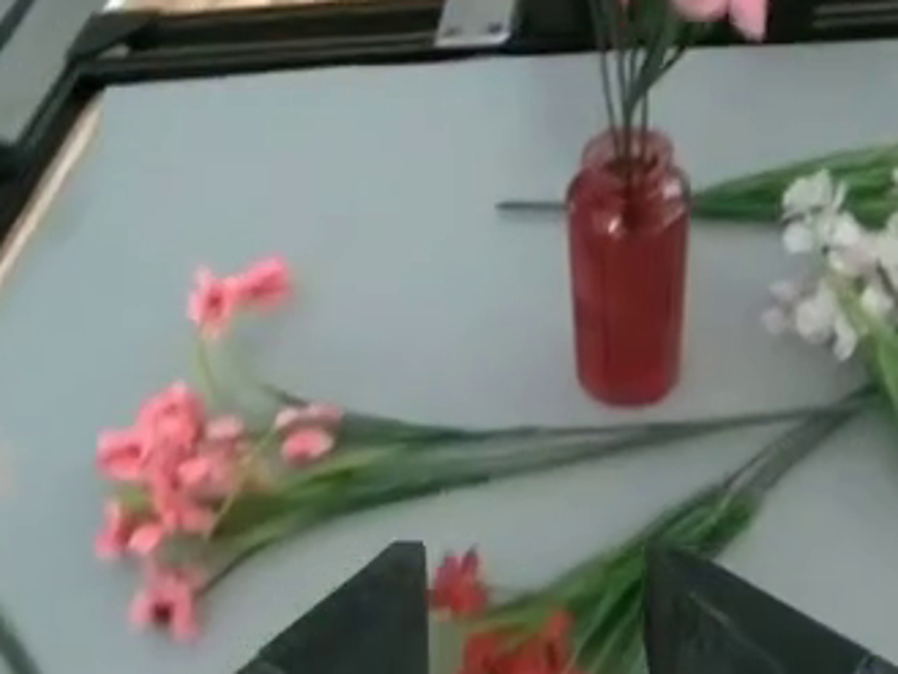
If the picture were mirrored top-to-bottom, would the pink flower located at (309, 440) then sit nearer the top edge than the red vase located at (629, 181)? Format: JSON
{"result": "yes"}
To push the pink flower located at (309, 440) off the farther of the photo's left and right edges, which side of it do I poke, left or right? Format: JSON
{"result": "left"}
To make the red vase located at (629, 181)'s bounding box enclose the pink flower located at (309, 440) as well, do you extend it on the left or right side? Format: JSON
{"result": "left"}
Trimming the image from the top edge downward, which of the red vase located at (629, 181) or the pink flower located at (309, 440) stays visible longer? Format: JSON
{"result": "the pink flower"}
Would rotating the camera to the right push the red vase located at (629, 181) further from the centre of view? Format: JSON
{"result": "no"}
